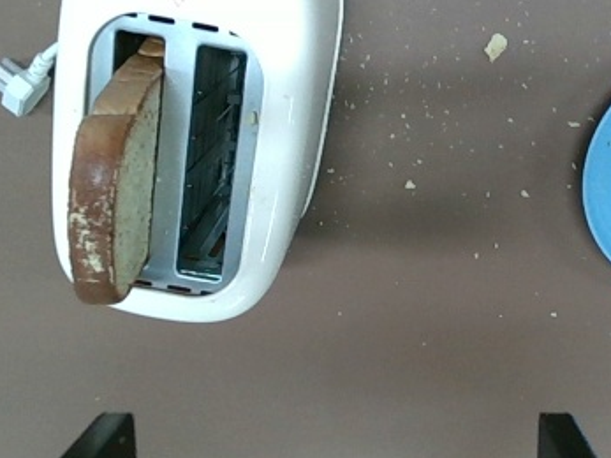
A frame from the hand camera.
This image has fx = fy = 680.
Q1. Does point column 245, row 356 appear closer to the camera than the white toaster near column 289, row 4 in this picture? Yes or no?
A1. no

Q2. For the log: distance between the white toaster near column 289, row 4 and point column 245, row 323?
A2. 32 cm

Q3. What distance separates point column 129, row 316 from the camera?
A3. 60 cm

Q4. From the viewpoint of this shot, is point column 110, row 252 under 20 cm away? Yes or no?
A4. no

